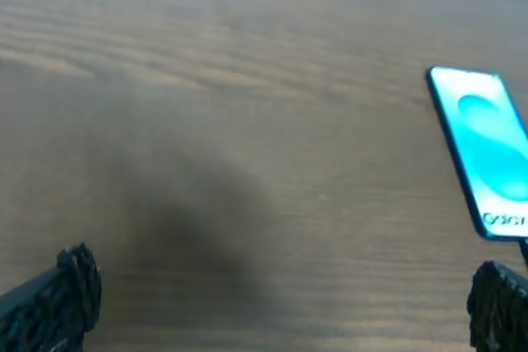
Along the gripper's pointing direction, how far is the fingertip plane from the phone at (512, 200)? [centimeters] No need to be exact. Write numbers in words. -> eighteen centimetres
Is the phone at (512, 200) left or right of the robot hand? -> right
